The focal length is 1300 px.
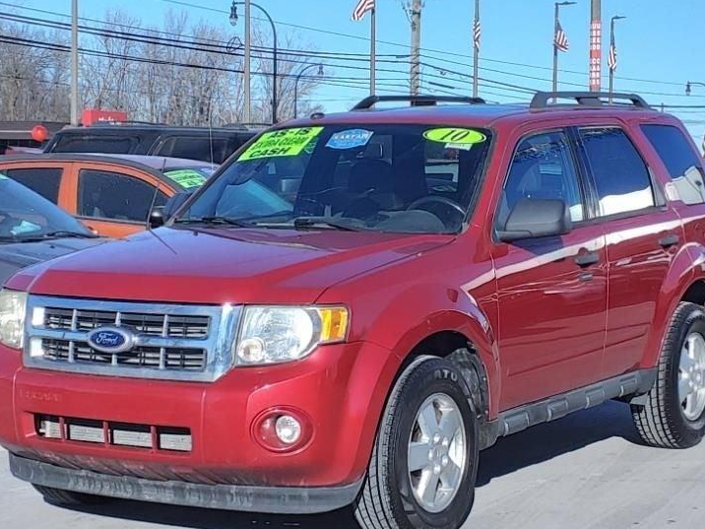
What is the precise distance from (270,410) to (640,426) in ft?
10.5

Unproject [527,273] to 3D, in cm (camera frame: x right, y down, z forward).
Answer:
(80, 4, 596)

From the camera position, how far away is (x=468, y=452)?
5.48 metres

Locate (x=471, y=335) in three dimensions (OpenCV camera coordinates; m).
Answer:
(0.50, 0.30, 5.51)

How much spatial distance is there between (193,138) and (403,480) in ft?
37.2

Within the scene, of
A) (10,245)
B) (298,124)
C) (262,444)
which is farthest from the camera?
(10,245)

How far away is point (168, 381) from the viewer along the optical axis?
16.0 ft

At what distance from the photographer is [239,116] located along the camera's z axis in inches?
2788

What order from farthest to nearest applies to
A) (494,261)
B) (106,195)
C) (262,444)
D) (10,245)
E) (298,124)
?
(106,195) > (10,245) > (298,124) > (494,261) > (262,444)

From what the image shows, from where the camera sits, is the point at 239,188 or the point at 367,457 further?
the point at 239,188

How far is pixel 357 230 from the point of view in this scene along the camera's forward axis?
5.86 meters

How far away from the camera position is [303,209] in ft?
20.1

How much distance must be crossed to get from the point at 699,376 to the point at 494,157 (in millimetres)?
2279

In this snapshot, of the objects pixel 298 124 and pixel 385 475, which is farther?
pixel 298 124

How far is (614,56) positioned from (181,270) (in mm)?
43795

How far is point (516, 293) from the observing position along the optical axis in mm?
5871

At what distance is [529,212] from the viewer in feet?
19.0

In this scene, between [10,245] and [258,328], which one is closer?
[258,328]

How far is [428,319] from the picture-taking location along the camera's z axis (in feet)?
17.1

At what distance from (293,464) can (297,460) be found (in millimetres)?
21

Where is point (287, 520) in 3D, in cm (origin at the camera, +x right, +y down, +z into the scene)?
(-29, 115, 579)

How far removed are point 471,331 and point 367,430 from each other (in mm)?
815

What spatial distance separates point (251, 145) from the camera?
22.6 ft
